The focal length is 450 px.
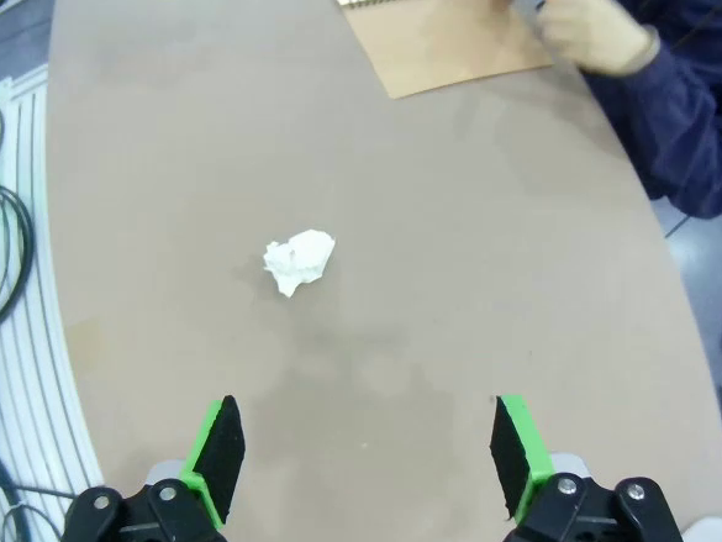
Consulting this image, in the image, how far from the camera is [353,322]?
36.1cm

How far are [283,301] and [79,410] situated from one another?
12.73 inches

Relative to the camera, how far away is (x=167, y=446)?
32.7 centimetres

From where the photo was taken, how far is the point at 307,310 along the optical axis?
361mm

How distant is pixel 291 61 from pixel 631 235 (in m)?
0.388

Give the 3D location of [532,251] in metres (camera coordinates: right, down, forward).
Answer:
(0.155, -0.018, 0.385)

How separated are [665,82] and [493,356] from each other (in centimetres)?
31.8

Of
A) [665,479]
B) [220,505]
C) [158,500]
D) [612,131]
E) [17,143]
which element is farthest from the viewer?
[17,143]

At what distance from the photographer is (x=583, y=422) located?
351 millimetres

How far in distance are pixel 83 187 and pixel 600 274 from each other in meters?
0.505

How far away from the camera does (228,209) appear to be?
14.85 inches

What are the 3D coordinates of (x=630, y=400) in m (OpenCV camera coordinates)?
(0.253, 0.121, 0.358)

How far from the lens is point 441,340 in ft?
1.186

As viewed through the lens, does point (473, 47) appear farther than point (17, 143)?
No

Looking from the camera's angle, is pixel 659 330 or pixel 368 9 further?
pixel 368 9

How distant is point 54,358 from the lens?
18.22 inches

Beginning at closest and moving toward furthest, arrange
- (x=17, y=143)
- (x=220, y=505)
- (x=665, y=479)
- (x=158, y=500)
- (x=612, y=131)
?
1. (x=158, y=500)
2. (x=220, y=505)
3. (x=665, y=479)
4. (x=612, y=131)
5. (x=17, y=143)

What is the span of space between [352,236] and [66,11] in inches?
19.77

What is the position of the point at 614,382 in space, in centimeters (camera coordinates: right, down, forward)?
(23.4, 10.2, 36.1)

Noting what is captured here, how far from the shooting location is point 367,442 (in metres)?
0.338

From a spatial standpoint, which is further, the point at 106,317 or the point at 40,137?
the point at 40,137

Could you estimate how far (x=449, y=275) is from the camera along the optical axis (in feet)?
1.229

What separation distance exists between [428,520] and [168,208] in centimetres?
34.9
